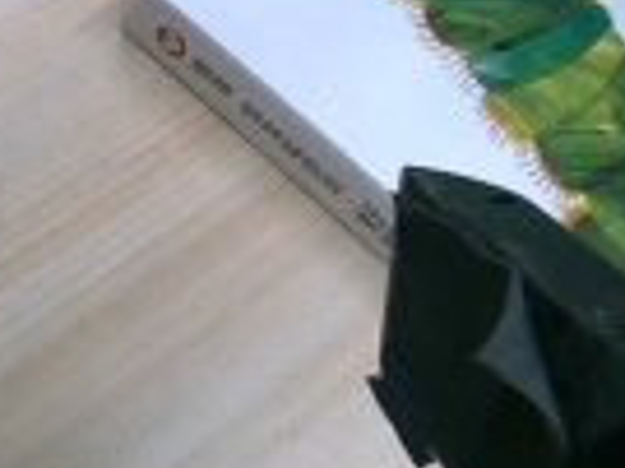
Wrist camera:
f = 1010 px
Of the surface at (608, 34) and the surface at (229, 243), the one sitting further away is the surface at (608, 34).
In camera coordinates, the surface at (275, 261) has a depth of 7.1 inches.
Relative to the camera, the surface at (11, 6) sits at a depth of 7.0 inches.
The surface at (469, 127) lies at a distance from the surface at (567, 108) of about 0.9 inches.
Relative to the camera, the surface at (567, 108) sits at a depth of 7.9 inches.
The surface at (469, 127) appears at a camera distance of 7.5 inches.
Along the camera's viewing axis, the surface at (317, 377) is 7.0 inches out.
